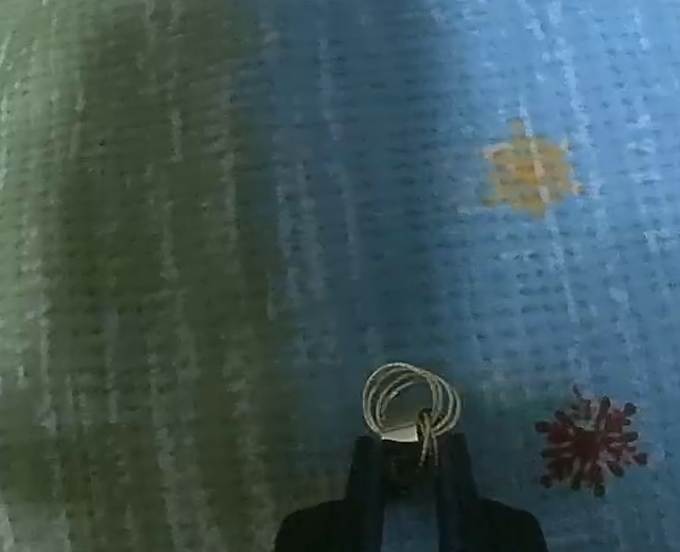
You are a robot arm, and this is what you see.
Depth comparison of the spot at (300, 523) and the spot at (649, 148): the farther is the spot at (649, 148).
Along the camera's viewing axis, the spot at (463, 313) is 12.7cm out.
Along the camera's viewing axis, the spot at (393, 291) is 12.9cm out.
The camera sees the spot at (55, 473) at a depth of 12.5cm.
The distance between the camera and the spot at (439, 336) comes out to 12.7cm.
